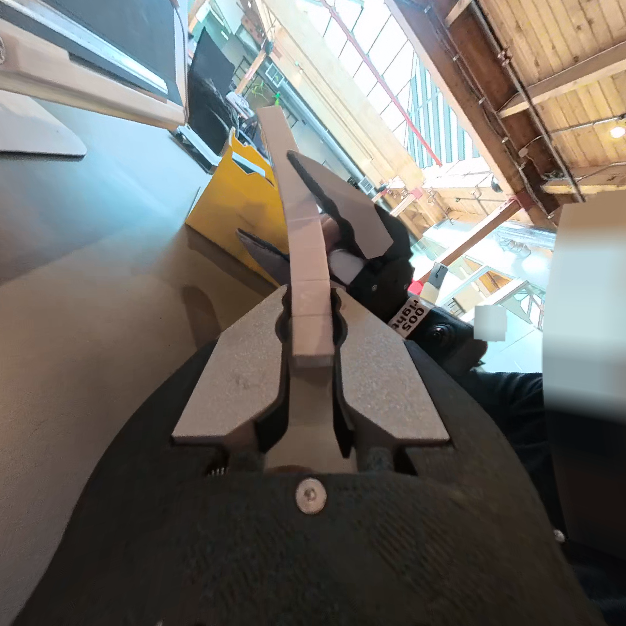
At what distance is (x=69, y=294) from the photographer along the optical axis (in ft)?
0.487

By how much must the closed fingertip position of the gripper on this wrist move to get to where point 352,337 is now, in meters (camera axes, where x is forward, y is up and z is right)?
(-0.058, -0.024, 0.015)

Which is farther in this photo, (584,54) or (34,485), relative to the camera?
(584,54)

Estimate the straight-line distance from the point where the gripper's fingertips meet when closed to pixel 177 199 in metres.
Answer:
0.287

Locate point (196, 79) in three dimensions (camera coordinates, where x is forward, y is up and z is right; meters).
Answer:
(1.624, 1.447, -0.719)

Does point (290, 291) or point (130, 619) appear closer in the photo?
point (130, 619)

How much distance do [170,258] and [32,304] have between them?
0.395 ft

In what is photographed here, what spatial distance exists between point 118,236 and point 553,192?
517.3cm

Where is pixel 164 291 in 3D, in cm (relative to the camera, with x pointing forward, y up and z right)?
(20.7, 1.7, -11.7)

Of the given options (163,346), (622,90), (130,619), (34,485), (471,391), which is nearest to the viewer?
(130,619)

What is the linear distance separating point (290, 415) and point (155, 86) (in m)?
0.289

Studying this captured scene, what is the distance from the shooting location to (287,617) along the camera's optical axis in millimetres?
37

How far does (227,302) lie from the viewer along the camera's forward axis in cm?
26.4

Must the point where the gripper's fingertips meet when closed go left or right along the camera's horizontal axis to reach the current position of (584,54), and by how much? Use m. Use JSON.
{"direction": "right", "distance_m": 2.566}

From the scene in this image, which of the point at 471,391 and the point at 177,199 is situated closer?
the point at 177,199

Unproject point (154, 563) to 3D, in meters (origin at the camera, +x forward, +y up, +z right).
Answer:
(0.042, -0.040, -0.025)

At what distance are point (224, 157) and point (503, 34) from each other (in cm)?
461.7

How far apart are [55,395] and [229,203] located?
9.56 inches

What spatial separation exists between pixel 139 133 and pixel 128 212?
256 mm

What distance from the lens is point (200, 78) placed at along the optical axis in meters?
1.638

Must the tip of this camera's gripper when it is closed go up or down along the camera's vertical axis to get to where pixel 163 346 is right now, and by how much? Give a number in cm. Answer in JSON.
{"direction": "down", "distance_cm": 3.7}

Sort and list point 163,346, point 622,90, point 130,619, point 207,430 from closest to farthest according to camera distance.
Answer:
point 130,619 < point 207,430 < point 163,346 < point 622,90

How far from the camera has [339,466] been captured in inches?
8.78

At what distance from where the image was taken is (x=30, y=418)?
0.103m

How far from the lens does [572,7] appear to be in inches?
90.98

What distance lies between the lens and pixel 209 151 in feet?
2.054

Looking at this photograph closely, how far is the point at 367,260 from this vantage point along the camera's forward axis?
0.213m
